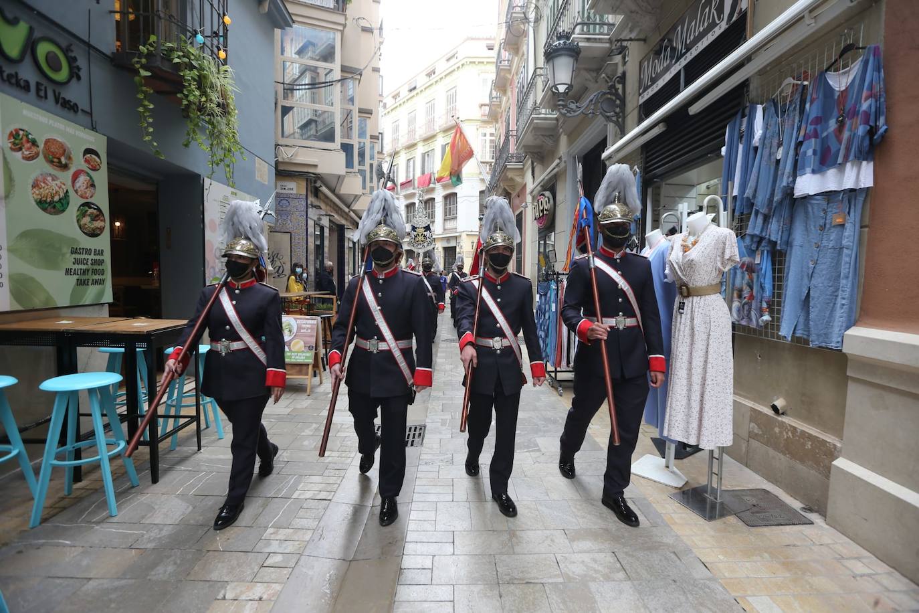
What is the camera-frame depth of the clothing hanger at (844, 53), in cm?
321.5
